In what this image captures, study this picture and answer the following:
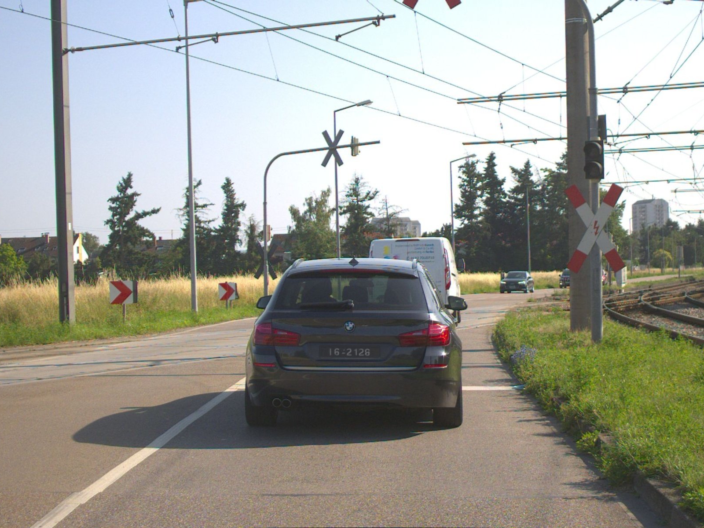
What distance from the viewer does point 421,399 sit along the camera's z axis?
11.8 meters

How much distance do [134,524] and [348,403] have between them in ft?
11.9

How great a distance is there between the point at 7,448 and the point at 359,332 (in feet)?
9.37

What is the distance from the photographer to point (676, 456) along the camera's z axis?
929 cm

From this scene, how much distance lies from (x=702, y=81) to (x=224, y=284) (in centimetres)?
1762

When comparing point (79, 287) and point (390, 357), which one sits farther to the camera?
point (79, 287)

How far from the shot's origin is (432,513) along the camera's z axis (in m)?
8.82

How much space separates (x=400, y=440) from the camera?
39.7 ft

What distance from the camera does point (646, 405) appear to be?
11.9 meters

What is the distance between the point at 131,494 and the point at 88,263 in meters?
21.8

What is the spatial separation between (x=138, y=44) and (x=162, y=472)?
816 inches

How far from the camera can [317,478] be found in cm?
1018

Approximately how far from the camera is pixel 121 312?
32.6m

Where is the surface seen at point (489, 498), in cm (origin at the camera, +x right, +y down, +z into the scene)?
(86, 145, 942)

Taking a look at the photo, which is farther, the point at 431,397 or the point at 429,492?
the point at 431,397

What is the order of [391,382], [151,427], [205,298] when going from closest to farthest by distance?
[391,382] → [151,427] → [205,298]

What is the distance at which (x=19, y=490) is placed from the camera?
9.64 m

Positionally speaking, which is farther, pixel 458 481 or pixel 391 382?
pixel 391 382

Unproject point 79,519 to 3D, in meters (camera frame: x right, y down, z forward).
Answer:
(-1.54, 1.44, 8.57)

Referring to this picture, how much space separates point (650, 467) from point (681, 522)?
4.26 ft

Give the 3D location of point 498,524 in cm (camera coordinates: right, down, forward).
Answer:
(82, 145, 847)

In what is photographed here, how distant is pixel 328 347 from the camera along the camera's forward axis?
1185 cm

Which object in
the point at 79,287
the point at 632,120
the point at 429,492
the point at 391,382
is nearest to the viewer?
the point at 429,492
